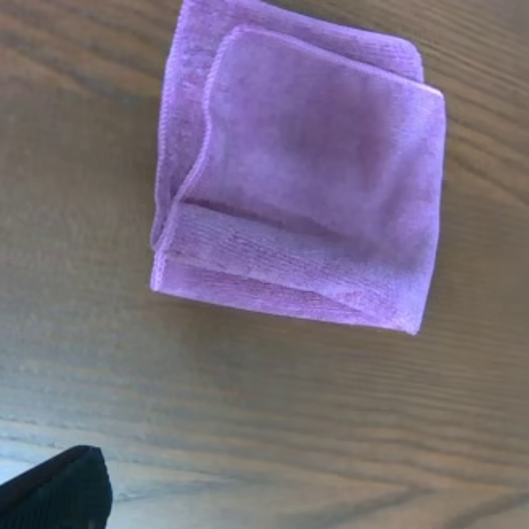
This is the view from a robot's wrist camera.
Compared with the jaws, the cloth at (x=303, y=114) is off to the left.
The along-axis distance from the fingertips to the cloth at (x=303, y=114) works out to 21.2 centimeters.
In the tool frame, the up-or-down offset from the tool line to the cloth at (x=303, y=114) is 3.5 centimeters up.
